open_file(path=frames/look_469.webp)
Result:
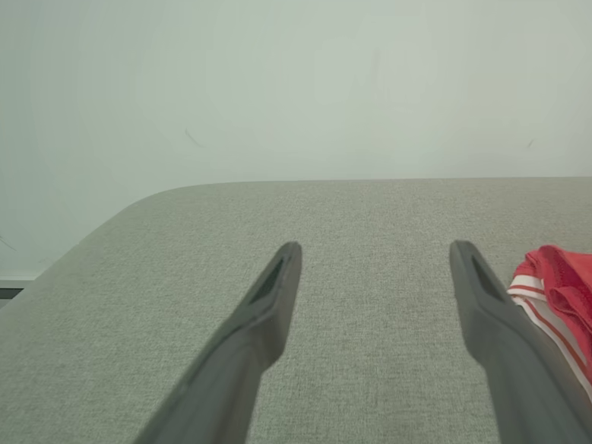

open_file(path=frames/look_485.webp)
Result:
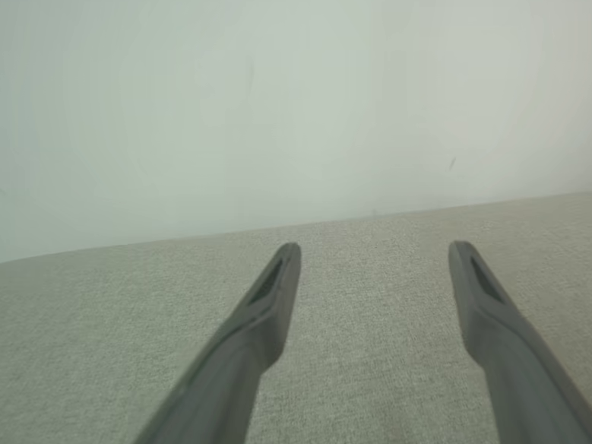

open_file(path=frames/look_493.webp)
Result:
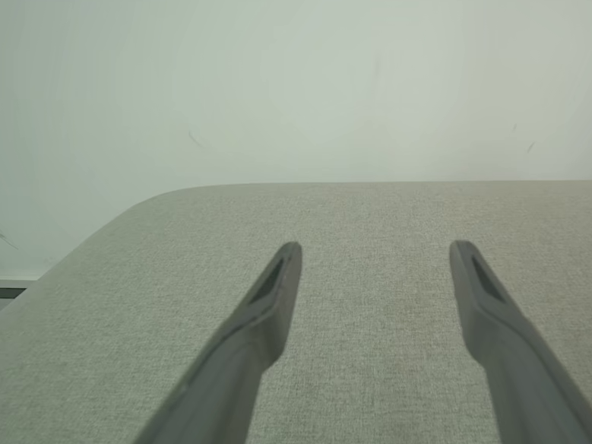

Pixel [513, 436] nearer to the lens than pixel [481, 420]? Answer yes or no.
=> Yes
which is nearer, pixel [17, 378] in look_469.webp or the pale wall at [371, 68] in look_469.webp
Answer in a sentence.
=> For pixel [17, 378] in look_469.webp versus the pale wall at [371, 68] in look_469.webp, closer to the camera is pixel [17, 378] in look_469.webp.
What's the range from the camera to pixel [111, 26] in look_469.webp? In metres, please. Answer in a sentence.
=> Relative to the camera, pixel [111, 26] in look_469.webp sits at a depth of 0.636 metres.
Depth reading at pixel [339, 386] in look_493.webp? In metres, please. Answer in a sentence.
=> The camera sees pixel [339, 386] in look_493.webp at a depth of 0.218 metres.
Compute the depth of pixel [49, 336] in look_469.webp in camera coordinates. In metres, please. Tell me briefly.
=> The depth of pixel [49, 336] in look_469.webp is 0.303 metres.
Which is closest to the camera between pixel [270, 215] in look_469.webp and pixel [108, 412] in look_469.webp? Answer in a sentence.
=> Looking at pixel [270, 215] in look_469.webp and pixel [108, 412] in look_469.webp, the camera sits closer to pixel [108, 412] in look_469.webp.
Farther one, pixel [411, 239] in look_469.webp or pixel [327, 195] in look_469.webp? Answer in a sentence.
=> Comparing pixel [411, 239] in look_469.webp with pixel [327, 195] in look_469.webp, the object at greater depth is pixel [327, 195] in look_469.webp.
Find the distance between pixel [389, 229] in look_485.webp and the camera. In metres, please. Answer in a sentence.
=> Along the camera's viewing axis, pixel [389, 229] in look_485.webp is 0.335 metres out.
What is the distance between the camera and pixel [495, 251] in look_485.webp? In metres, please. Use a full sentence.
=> The distance between the camera and pixel [495, 251] in look_485.webp comes out to 0.274 metres.
